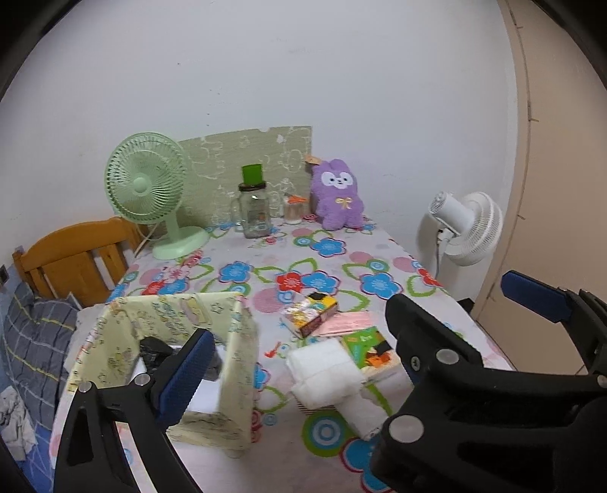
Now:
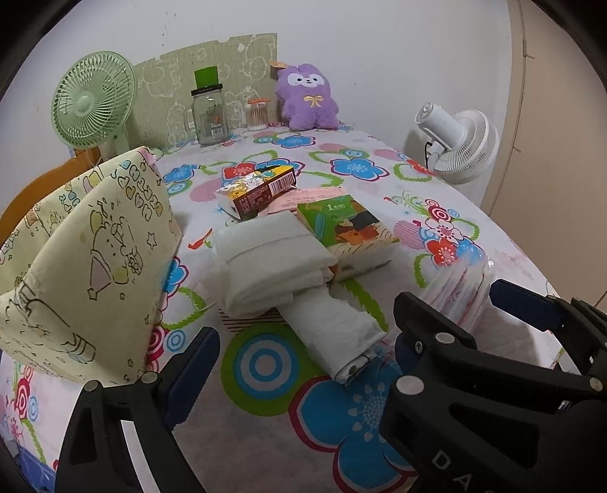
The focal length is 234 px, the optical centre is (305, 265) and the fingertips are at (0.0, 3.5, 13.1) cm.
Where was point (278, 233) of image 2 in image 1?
[333, 360]
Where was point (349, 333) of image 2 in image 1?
[372, 418]
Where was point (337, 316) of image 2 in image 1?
[365, 408]
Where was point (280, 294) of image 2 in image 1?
[336, 399]
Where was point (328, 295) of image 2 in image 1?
[360, 397]
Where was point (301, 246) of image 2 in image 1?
[346, 370]
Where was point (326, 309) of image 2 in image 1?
[359, 404]
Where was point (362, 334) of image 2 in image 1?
[378, 418]
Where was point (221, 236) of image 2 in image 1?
[296, 358]
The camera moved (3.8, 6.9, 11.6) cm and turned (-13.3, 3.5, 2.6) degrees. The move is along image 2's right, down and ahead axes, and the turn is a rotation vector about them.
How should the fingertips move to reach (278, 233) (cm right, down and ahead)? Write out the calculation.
Match in image 1: (333, 360)
Lens distortion: too large to triangulate
Depth by eye ≈ 15.9 cm
Right of the camera = (x - centre x) * depth / focal length = (278 - 305) * 15.9 / 234 = -1.8 cm
Down from the camera = (y - centre y) * depth / focal length = (233 - 265) * 15.9 / 234 = -2.2 cm
From the fingertips = (right, down, depth) - fingertips = (-1.8, -2.2, 15.9) - (0.0, 3.5, 13.1) = (-1.8, -5.7, 2.8) cm
Between the fingers? no
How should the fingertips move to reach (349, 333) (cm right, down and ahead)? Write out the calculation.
Match in image 1: (372, 418)
Lens distortion: too large to triangulate
Depth by eye ≈ 11.4 cm
Right of the camera ≈ 2.2 cm
Down from the camera ≈ 3.5 cm
From the fingertips = (right, down, depth) - fingertips = (2.2, 3.5, 11.4) - (0.0, 3.5, 13.1) = (2.2, 0.0, -1.7) cm
Between the fingers? maybe
